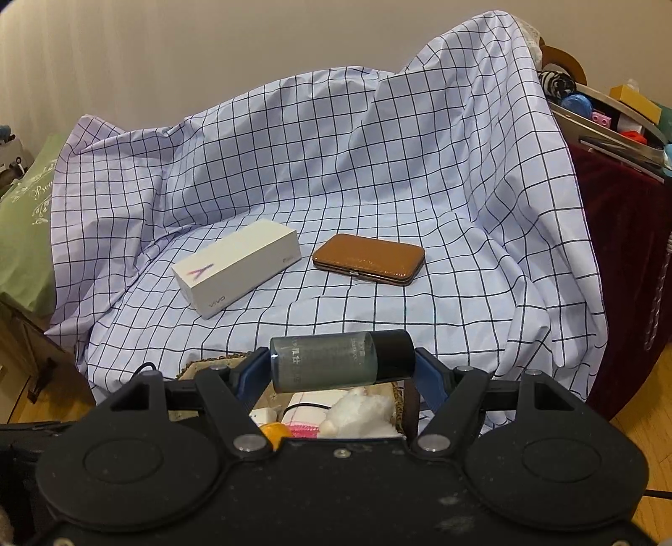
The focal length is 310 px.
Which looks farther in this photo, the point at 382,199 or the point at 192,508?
the point at 382,199

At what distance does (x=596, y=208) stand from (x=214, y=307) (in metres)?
0.484

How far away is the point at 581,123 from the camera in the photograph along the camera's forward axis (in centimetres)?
30.6

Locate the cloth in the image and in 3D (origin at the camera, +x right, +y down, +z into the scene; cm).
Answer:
[378,209], at (6.3, -12.6, 58.1)

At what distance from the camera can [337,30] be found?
0.490m

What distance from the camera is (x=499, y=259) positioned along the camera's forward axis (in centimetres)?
36.5

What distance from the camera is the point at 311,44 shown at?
0.507 metres

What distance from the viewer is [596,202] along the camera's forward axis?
0.821 ft

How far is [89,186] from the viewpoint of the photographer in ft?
1.536

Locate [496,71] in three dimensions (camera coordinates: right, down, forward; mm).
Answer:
(290, -394, 456)

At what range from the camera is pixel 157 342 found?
14.39 inches

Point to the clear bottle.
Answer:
[336, 360]

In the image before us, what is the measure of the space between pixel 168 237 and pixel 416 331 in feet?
1.757

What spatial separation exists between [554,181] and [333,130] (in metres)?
0.422

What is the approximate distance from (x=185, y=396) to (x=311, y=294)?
1.089 ft

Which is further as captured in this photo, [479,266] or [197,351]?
[479,266]

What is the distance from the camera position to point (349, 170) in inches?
23.19

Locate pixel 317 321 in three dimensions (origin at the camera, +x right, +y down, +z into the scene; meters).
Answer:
(-0.031, 0.052, 0.361)

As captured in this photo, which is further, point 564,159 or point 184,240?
point 184,240
